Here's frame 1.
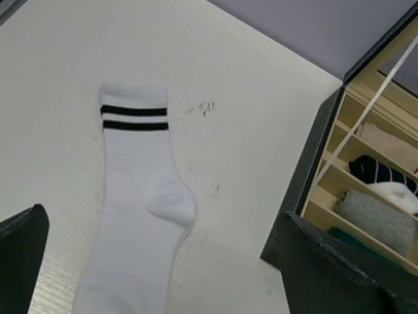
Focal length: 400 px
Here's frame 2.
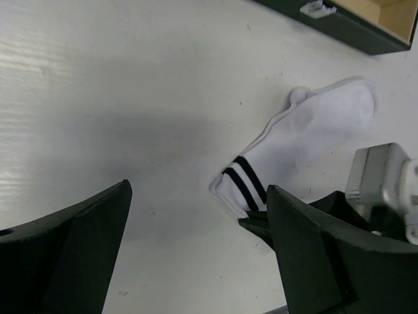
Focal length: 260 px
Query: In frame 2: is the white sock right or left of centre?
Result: Right
